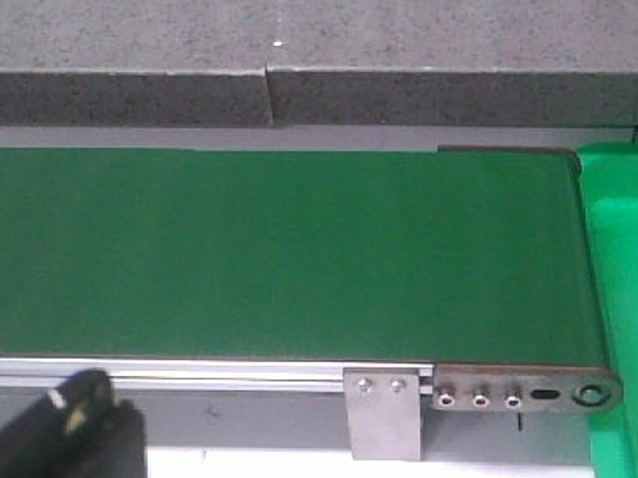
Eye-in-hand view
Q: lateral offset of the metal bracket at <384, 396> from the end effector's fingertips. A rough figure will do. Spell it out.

Left ten millimetres

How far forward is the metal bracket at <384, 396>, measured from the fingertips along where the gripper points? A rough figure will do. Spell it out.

Two hundred thirty millimetres

